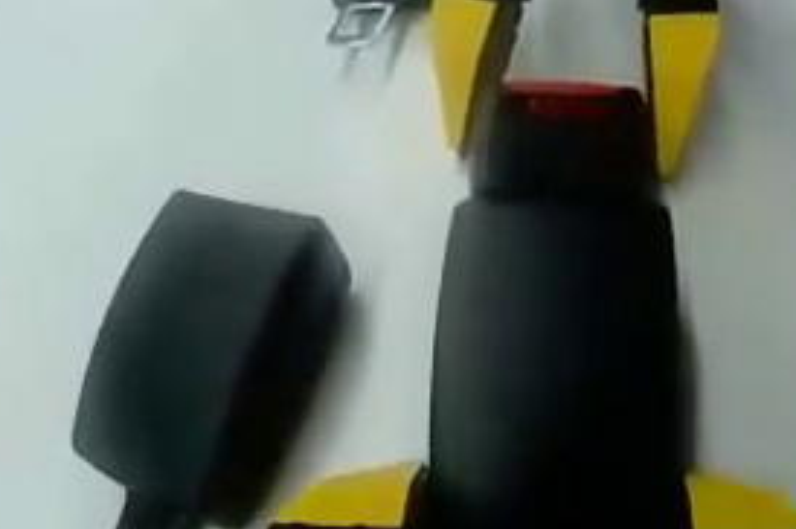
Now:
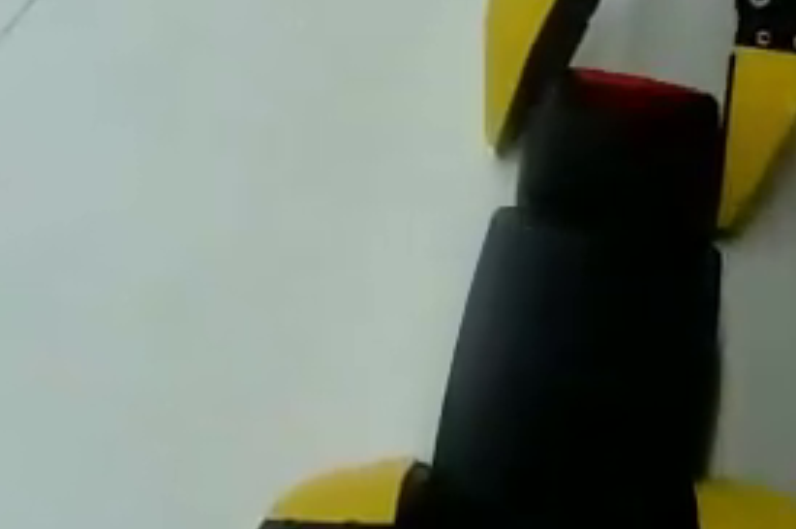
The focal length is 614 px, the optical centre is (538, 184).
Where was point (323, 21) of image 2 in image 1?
[106, 85]
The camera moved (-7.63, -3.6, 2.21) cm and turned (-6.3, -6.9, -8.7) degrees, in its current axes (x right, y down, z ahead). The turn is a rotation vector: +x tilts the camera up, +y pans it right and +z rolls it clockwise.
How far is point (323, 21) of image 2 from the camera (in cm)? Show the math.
Match in image 1: (106, 85)
Lens distortion: too large to triangulate
Depth ≈ 22.0 cm
